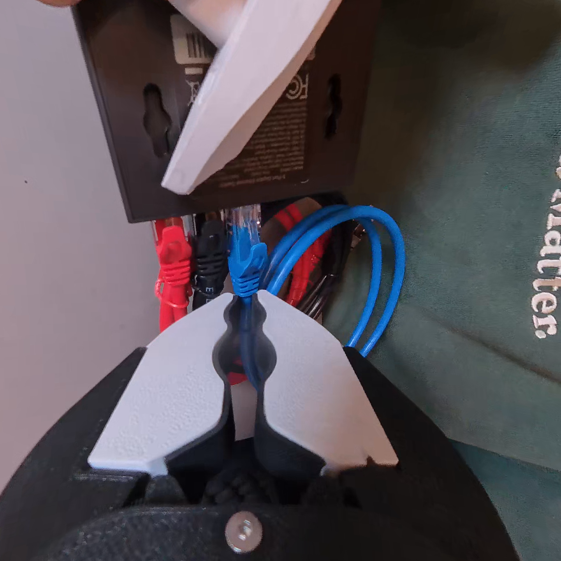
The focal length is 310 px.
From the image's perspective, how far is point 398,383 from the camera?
0.257 metres

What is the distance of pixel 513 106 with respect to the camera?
185mm

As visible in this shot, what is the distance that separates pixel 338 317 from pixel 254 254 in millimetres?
164

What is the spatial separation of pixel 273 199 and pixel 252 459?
0.673ft

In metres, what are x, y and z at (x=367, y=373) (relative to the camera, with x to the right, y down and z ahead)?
(0.023, 0.026, 0.087)

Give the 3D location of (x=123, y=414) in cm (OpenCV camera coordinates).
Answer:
(-3.7, 3.2, 6.6)

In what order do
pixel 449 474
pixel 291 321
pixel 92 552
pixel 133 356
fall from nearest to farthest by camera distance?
pixel 92 552
pixel 449 474
pixel 133 356
pixel 291 321

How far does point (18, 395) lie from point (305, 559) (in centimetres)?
15.2

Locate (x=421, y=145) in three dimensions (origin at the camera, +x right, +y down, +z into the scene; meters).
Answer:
(0.081, -0.077, 0.207)

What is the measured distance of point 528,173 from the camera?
190 millimetres

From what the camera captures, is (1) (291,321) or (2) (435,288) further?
(2) (435,288)

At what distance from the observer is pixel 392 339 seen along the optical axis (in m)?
0.252

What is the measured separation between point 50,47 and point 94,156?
0.037 m

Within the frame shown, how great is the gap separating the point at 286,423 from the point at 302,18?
0.085 m

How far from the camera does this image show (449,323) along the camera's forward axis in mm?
227

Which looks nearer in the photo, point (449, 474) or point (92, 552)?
point (92, 552)

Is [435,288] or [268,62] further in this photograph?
[435,288]

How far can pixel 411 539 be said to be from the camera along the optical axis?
0.047 metres

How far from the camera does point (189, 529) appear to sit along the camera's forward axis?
0.044 metres

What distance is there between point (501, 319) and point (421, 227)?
0.075 metres

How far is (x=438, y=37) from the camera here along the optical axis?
7.61 inches

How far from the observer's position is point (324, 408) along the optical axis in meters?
0.074

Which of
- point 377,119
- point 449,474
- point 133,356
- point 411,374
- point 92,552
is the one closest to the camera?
point 92,552
